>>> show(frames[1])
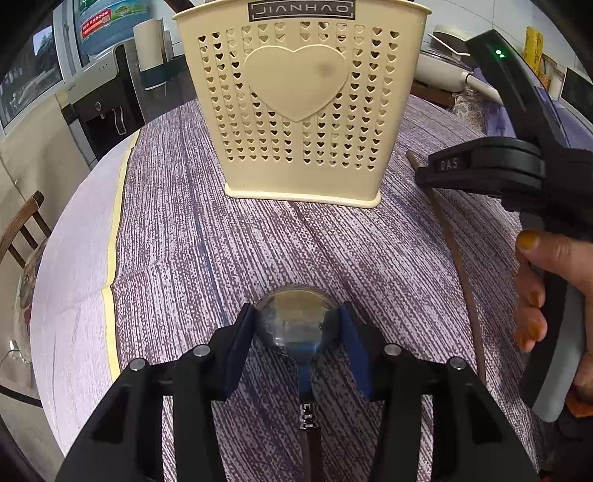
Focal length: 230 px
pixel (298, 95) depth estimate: 10.8 centimetres.
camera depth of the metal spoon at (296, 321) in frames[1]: 11.0 centimetres.
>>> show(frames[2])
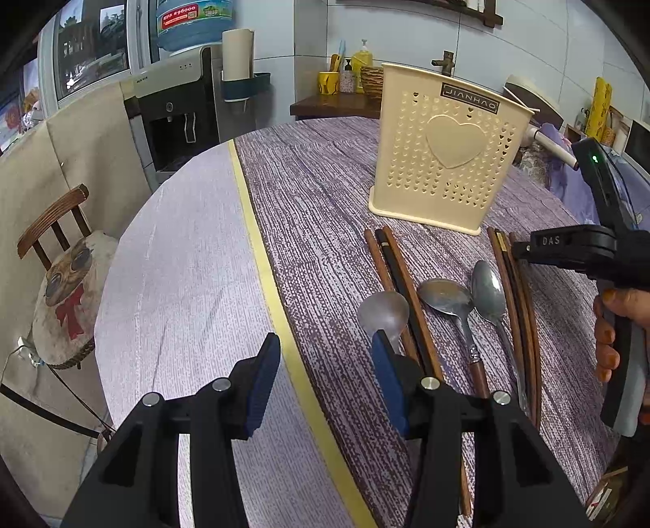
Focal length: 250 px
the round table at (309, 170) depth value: 31.2 centimetres.
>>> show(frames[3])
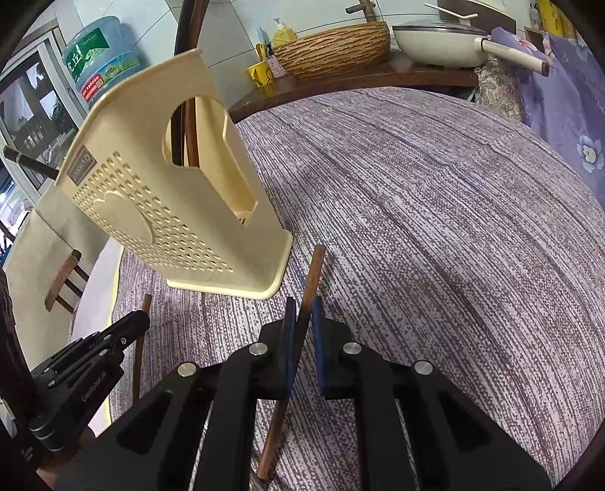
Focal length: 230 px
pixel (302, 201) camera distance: 21.3 centimetres.
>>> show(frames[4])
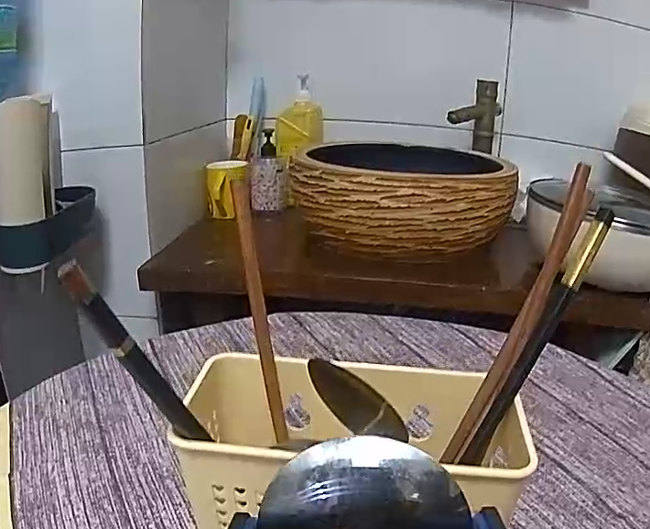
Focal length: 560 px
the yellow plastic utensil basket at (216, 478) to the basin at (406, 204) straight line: 61.9 centimetres.
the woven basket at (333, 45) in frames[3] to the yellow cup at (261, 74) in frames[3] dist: 43.3 centimetres.
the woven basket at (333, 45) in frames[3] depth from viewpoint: 42.7 centimetres.
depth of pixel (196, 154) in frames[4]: 104.7 centimetres.
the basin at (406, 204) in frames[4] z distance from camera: 77.9 centimetres.
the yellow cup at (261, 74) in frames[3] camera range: 74.0 centimetres.
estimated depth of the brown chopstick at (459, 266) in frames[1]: 13.7 centimetres.
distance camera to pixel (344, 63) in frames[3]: 47.7 centimetres.
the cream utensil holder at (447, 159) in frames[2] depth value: 18.6 centimetres.
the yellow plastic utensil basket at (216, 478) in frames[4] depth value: 20.3 centimetres.
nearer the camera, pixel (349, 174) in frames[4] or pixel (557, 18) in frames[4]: Pixel (349, 174) in frames[4].
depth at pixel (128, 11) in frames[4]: 76.8 centimetres.
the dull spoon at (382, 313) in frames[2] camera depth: 16.6 centimetres.
